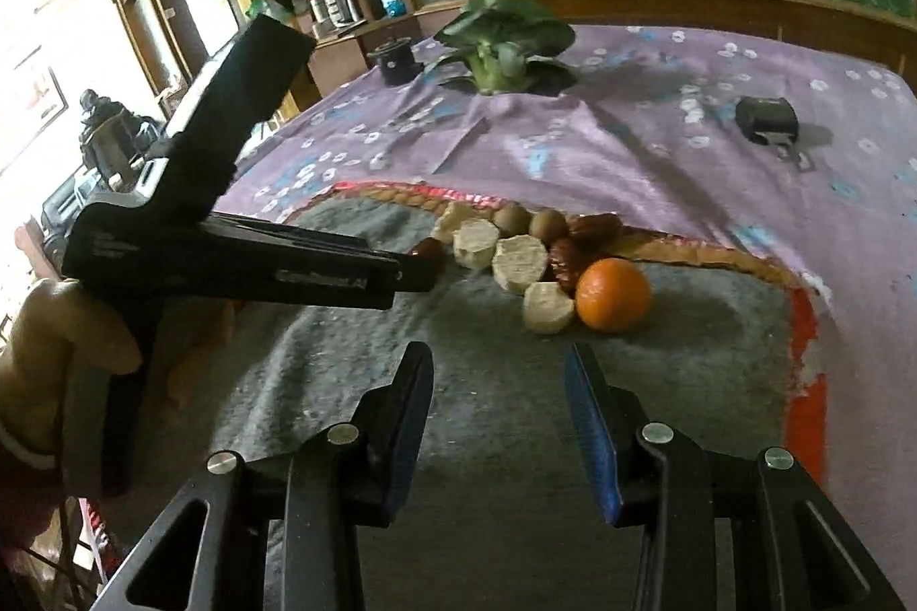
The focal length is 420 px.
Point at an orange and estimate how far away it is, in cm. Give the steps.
Location: (613, 295)
Endpoints: (585, 323), (638, 269)
Size in the image = √((638 - 585)² + (323 - 269)²) = 76 px
Physical size ≈ 3.4 cm
Distance from the camera = focal length × physical size / size in the image = 420 × 3.4 / 76 = 18.8 cm
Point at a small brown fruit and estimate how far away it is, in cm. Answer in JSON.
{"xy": [587, 229], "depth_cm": 22.2}
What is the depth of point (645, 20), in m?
1.058
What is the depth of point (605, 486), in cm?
6.9
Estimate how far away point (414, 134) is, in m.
0.420
